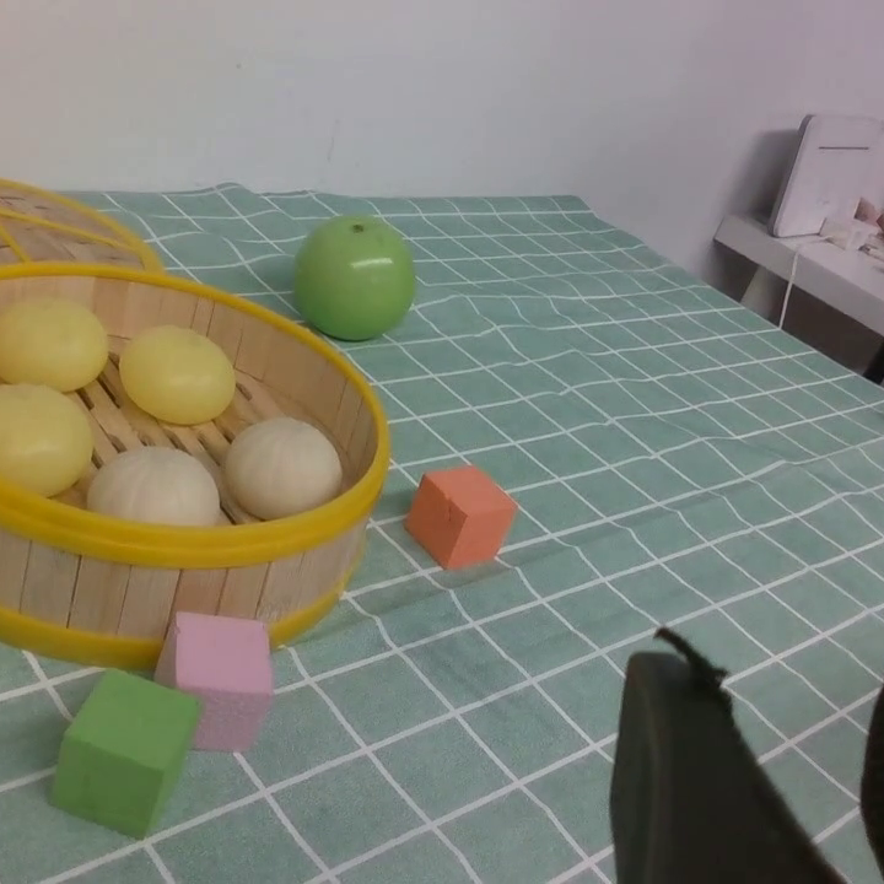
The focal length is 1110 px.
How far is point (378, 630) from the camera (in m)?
0.480
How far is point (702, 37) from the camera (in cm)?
115.2
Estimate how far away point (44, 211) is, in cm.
69.7
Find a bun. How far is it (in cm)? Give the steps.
Position in the image: (157, 484)
Edges: (93, 479), (217, 490)
Size in the image = sqrt((217 - 93)^2 + (490 - 479)^2) = 124 px
Physical size ≈ 4.9 cm
Distance from the camera = focal length * physical size / size in the image = 1110 * 4.9 / 124 = 43.9 cm
